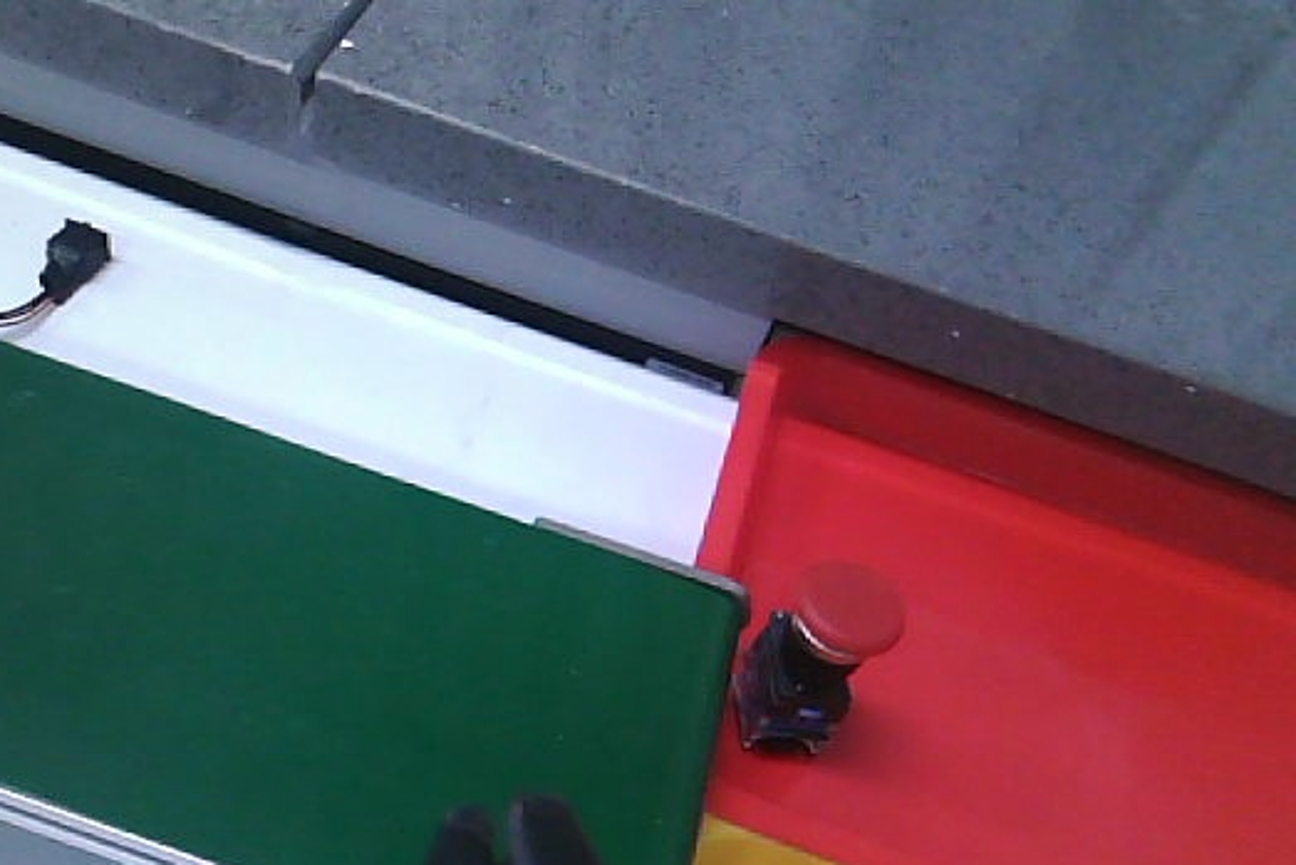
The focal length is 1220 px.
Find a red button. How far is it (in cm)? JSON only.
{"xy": [853, 608], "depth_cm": 40.6}
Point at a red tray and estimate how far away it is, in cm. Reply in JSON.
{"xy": [1061, 762], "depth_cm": 48.1}
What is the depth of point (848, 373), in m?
0.55
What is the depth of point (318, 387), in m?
0.53
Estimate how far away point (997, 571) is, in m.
0.54
